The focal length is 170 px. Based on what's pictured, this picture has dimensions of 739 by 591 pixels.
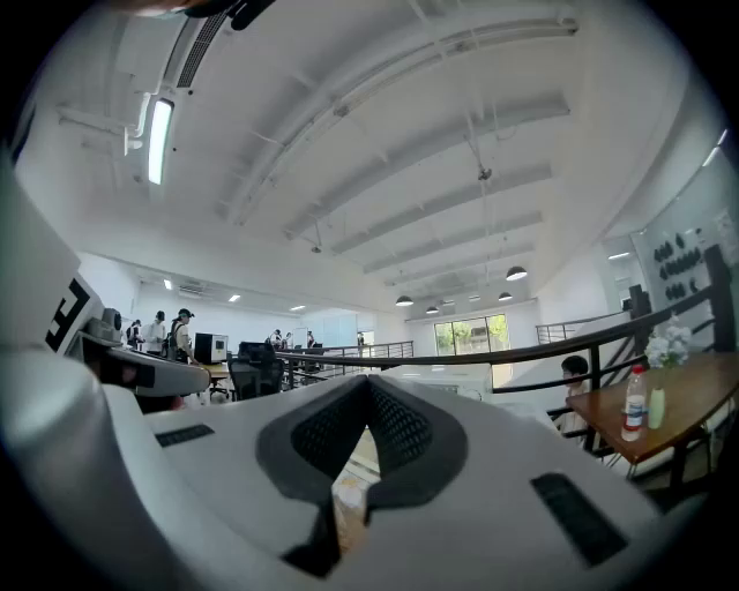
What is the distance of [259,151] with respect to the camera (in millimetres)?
1757

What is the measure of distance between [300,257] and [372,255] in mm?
2133

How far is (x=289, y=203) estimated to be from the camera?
2.90 m

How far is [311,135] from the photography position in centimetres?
160.9

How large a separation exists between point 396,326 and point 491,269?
12.918ft

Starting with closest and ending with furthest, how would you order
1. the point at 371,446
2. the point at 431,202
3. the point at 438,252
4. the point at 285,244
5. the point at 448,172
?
1. the point at 371,446
2. the point at 448,172
3. the point at 431,202
4. the point at 285,244
5. the point at 438,252

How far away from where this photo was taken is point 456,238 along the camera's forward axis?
14.181ft

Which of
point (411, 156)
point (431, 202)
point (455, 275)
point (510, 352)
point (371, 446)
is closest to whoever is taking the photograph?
point (371, 446)

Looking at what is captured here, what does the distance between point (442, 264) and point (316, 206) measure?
428.5 centimetres

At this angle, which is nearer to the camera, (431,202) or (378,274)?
(431,202)

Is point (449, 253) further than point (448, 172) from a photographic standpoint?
Yes

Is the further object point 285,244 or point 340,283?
point 340,283

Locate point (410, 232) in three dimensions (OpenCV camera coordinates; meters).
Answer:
(1.008, -1.497, 4.213)

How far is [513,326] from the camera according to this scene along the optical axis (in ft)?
16.19

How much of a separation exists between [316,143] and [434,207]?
251.2cm

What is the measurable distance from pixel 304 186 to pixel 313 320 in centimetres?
451.4

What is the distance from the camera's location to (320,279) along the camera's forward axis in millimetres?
4773

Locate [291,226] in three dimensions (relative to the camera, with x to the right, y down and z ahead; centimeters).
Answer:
(-177.3, -145.6, 357.3)

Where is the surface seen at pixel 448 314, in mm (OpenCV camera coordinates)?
(2877, 847, 6075)

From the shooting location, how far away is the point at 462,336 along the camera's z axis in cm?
570.5

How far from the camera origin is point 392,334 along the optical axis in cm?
621.4

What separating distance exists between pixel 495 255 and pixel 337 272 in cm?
490.7

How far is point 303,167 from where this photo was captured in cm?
223.0
